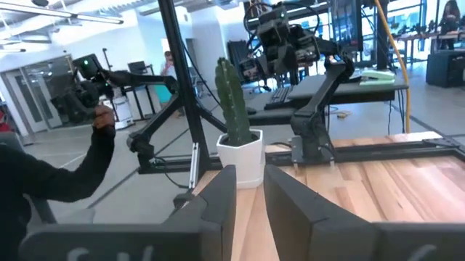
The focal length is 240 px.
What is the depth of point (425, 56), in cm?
460.4
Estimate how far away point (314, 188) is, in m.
0.61
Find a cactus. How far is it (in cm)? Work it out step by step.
Pixel: (227, 78)
Edges: (224, 58), (240, 145)
Size in the image = √((240 - 224)² + (145 - 58)²) = 88 px
Actual size ≈ 23.4 cm
Depth = focal length × actual size / size in the image = 240 × 23.4 / 88 = 63.8 cm
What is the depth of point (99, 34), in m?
5.05
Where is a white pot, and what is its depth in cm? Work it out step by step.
Pixel: (244, 156)
Edges: (221, 161), (264, 157)
Size in the image = √((264 - 221)² + (161 - 157)²) = 43 px
Actual size ≈ 12.4 cm
Depth = focal length × actual size / size in the image = 240 × 12.4 / 43 = 69.2 cm
